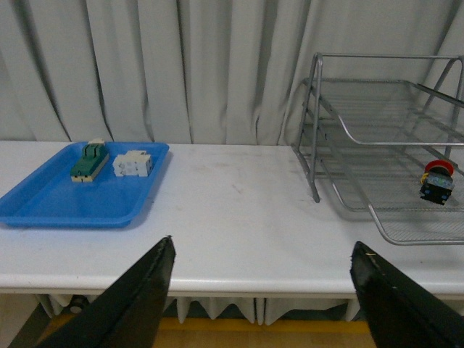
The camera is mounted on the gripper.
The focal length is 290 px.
From the fingertips, how far forward (along the gripper axis) is the rack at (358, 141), in millimetres? 346 millimeters
Do I correct left or right to get aligned with the rack? Right
